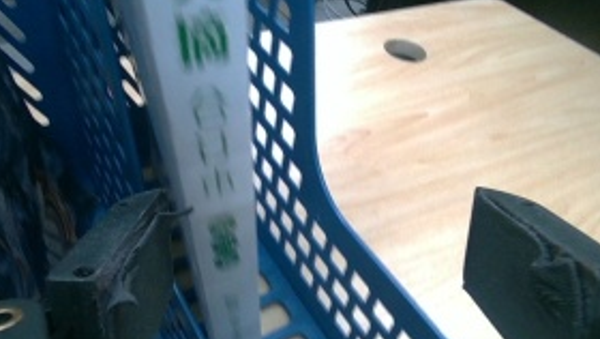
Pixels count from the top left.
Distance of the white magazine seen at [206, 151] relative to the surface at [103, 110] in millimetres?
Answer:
135mm.
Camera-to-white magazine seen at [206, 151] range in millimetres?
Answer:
92mm.
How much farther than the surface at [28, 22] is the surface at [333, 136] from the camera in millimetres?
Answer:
170mm.
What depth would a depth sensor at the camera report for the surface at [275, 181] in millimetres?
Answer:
264mm.
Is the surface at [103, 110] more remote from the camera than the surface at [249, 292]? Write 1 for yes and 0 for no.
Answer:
1
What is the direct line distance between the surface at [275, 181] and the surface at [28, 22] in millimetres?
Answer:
156mm.
